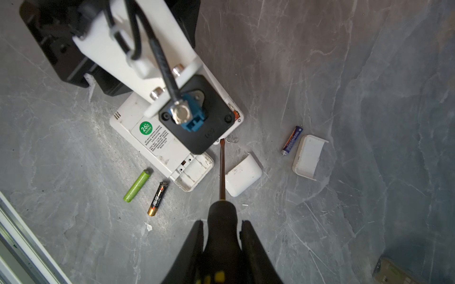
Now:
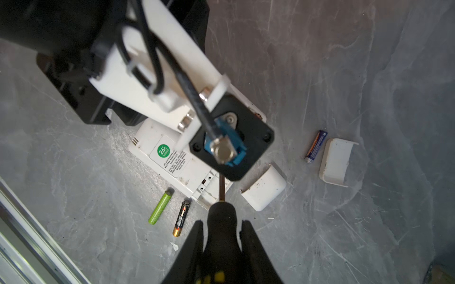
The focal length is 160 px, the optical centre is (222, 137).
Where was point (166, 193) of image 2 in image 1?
[145, 172]
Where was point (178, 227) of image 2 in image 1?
[153, 206]
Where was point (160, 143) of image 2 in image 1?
[143, 120]
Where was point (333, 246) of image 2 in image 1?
[299, 236]
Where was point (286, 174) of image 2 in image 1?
[262, 164]
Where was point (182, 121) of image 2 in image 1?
moved
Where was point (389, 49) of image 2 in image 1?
[360, 61]
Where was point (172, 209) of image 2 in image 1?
[149, 189]
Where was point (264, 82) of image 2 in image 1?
[250, 74]
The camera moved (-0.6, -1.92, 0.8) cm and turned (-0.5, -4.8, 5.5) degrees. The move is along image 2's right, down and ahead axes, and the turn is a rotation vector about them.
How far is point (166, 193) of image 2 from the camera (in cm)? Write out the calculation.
Match in image 1: (145, 172)
Lens distortion: small
Without the rotation = (145, 172) rotated by (0.5, 4.8, -5.5) degrees = (164, 176)
Parallax in y = 176 - 193 = -17 px
Pixels from centre = 176 - 137 = 39 px
Depth = (focal length * move down - pixels from centre * move ahead) / parallax = (160 * (-1.92) - 39 * 0.8) / (-17) = (-307.2 - 31.2) / (-17) = -338.4 / (-17) = 19.9 cm
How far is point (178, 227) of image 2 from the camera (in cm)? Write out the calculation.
Match in image 1: (153, 206)
Lens distortion: small, but non-square pixels can throw off triangulation
Depth by eye ~ 20.7 cm
